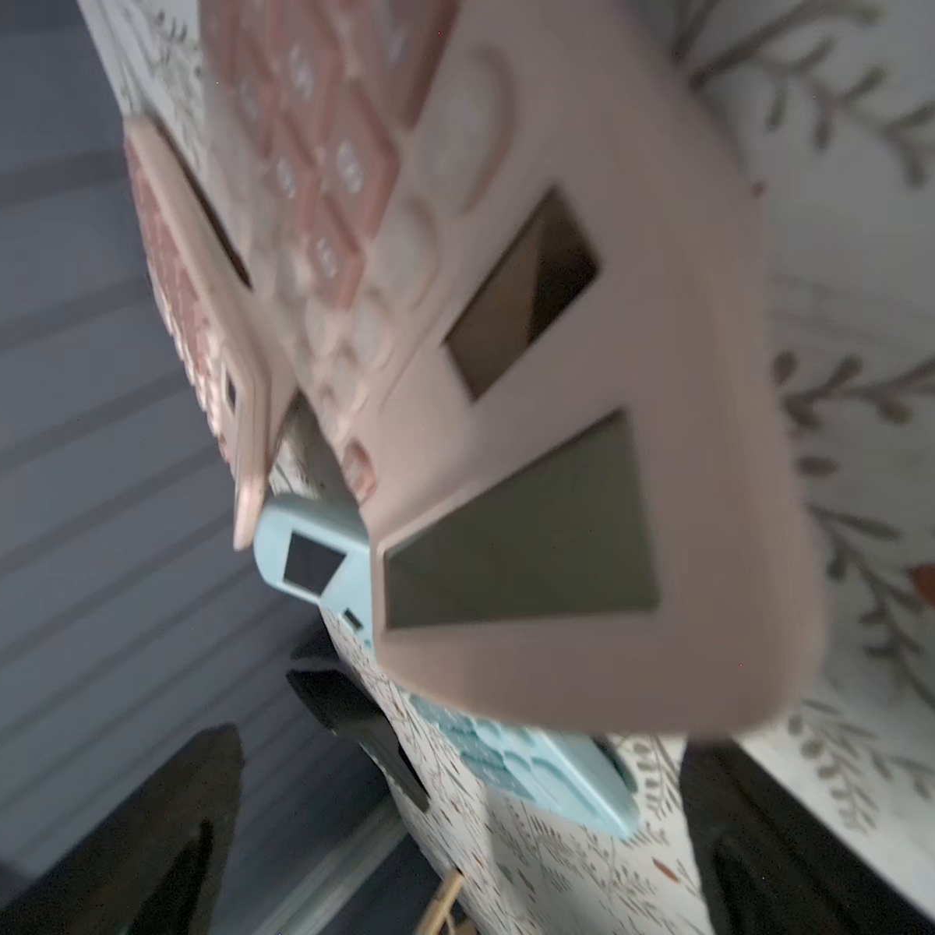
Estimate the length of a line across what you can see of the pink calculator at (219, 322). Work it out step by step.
Actual span ~ 12.9 cm
Opposite edges: (158, 128), (267, 474)
Span in the image = sqrt((267 - 158)**2 + (474 - 128)**2) = 363 px
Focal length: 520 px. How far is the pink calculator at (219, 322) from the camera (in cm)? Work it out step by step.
Depth = focal length * actual span / span in the image = 520 * 12.9 / 363 = 18.5 cm
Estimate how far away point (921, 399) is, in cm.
6.1
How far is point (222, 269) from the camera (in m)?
0.185
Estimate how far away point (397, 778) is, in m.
0.451
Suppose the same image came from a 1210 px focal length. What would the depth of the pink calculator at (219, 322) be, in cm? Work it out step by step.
Depth = focal length * actual span / span in the image = 1210 * 12.9 / 363 = 43.0 cm
